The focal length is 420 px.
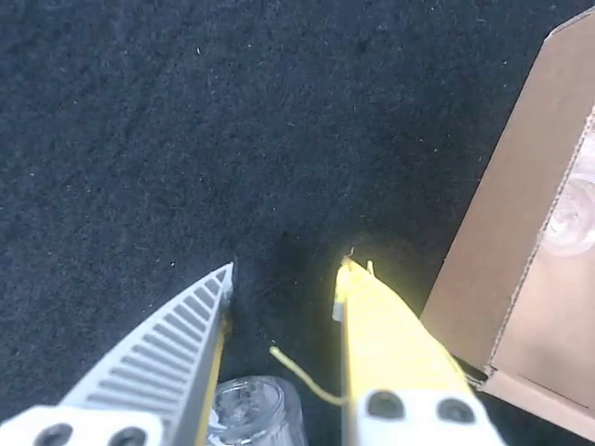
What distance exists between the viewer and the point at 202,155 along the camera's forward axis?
5.99 inches

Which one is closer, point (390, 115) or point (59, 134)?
point (59, 134)

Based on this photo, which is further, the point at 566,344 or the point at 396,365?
the point at 566,344

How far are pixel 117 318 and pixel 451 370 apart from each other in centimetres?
11.2

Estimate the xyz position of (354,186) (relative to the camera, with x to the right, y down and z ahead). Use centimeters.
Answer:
(2.6, -1.2, 16.3)

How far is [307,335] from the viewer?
0.162 m

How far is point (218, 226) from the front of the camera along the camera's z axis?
0.154 m

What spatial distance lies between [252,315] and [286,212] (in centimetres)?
4.1

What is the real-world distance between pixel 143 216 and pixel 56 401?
0.070 metres

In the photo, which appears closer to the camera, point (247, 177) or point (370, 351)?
point (370, 351)

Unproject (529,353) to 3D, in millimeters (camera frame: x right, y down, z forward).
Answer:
(100, 56, 176)

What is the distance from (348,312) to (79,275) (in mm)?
95

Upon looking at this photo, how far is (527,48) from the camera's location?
17.4 cm

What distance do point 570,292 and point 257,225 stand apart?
0.446ft

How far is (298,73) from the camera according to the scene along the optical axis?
0.158 meters

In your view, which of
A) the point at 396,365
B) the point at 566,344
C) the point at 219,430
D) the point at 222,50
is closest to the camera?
the point at 396,365

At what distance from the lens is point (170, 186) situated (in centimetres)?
15.1

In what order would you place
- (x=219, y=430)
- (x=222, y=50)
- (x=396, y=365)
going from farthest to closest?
(x=222, y=50) > (x=219, y=430) > (x=396, y=365)

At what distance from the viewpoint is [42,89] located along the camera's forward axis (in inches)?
5.60

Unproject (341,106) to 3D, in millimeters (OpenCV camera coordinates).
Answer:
(21, -43, 161)

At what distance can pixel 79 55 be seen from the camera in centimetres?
14.4

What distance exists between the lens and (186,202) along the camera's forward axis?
0.498ft

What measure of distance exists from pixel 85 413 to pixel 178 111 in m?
0.106
